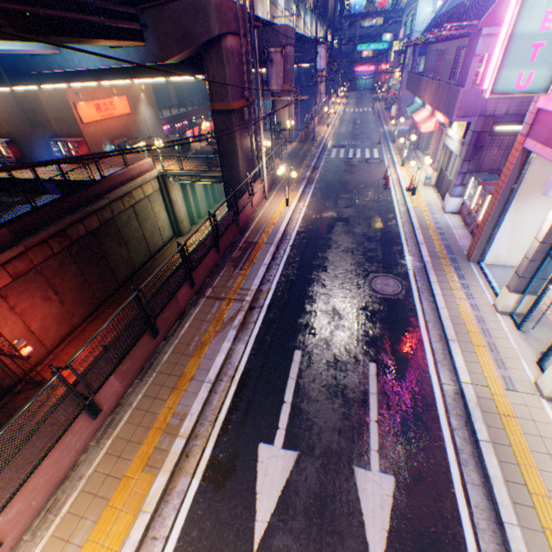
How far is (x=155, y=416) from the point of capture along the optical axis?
670cm

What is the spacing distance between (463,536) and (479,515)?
52cm

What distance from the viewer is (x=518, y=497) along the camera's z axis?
512 cm

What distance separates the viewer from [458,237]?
12453 millimetres

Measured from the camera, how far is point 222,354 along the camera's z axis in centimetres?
803

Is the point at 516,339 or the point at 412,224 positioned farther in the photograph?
the point at 412,224

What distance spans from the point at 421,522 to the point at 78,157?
839 cm

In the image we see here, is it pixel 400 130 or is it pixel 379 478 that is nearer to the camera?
pixel 379 478

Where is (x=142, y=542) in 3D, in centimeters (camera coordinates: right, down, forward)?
(-243, 486, 503)

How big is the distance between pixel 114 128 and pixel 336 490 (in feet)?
114

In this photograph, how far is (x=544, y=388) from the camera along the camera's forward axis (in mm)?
6469

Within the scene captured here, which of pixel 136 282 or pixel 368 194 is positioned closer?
pixel 368 194

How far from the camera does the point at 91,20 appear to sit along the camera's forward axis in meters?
10.7

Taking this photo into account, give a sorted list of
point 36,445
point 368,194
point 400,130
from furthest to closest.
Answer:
point 400,130 > point 368,194 > point 36,445

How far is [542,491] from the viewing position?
5168 mm

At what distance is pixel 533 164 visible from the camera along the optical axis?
28.1 ft

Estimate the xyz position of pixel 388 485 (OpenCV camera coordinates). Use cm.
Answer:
(226, 420, 554)

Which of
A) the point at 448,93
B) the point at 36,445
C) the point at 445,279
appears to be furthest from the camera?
the point at 448,93

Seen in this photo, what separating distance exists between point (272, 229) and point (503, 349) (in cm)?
1008

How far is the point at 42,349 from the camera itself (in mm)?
15461

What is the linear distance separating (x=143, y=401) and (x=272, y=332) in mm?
3983

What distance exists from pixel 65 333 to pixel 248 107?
58.4 feet

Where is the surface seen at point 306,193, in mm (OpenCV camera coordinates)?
(2016, -5423, 18172)
